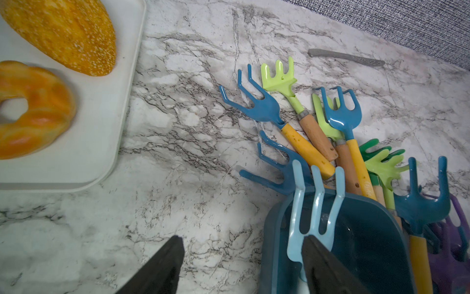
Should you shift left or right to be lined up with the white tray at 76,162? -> Left.
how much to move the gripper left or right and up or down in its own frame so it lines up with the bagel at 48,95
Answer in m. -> Left 0.208 m, then up 0.057 m.
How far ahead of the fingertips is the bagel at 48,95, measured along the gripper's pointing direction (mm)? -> Around 121 mm.
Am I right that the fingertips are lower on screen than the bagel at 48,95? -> Yes.
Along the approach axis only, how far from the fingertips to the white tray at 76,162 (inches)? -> Around 3.8 in.
